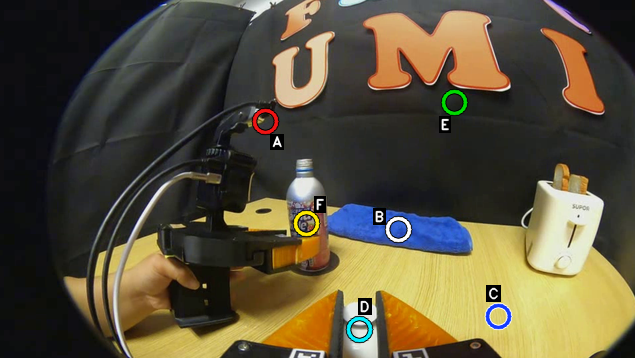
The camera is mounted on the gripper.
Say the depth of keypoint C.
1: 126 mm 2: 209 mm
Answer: 1
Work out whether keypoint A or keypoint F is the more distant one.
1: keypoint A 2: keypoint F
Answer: 1
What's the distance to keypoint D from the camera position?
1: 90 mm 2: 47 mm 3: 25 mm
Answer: 1
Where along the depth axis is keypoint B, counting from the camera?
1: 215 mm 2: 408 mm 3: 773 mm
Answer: 2
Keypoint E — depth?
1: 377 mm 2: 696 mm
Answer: 1
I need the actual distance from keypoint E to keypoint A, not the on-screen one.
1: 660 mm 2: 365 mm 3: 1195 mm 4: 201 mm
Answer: 1
